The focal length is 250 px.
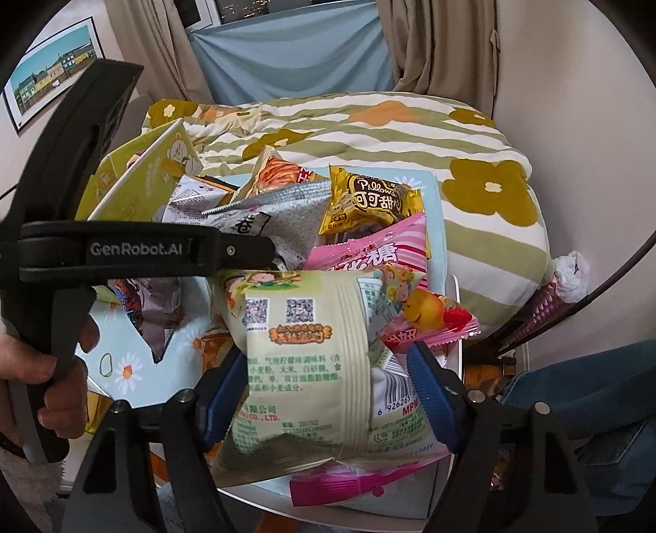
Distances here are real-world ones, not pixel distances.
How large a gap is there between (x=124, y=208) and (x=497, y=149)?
932 millimetres

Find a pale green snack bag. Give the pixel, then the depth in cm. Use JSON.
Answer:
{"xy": [304, 353], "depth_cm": 7.6}

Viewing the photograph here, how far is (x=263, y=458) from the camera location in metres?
0.08

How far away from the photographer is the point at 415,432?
0.08m

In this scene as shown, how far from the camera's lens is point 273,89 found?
4.026 ft

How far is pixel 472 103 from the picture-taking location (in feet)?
3.06

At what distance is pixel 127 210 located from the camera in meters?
0.25

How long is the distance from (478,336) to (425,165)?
46.4 centimetres

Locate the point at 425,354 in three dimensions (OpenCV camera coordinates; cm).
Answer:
(4.0, 3.1, 9.5)

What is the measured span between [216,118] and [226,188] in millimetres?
1077

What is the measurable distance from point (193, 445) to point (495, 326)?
64.3cm

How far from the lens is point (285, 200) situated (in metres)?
0.15

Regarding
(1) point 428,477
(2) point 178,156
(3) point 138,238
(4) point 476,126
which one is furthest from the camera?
(4) point 476,126

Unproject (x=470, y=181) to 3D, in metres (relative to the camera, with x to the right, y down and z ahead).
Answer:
(0.364, -0.253, 0.534)

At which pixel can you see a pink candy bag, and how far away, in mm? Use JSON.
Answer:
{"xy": [369, 254], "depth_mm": 166}

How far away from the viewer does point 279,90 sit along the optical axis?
1.23 m

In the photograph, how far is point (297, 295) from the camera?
8.6 cm

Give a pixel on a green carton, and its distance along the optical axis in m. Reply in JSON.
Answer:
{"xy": [140, 181], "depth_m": 0.257}

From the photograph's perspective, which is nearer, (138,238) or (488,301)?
(138,238)

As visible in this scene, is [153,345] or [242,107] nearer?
[153,345]
